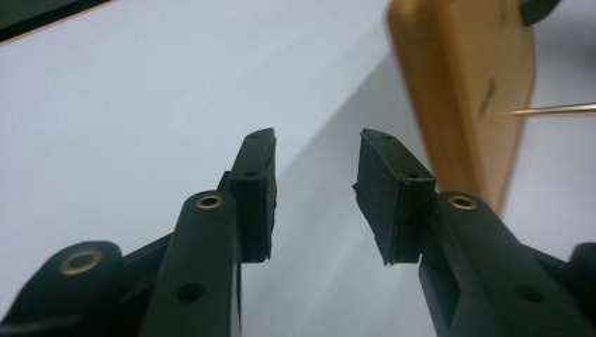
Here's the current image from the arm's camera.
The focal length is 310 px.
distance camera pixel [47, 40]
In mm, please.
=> 321 millimeters.
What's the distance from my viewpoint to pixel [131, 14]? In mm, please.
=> 360 millimeters.
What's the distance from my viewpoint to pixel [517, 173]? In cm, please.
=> 19.2 centimeters.
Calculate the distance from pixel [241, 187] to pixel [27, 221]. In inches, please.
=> 6.7 inches.
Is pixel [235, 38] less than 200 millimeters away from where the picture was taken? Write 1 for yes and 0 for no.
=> 0
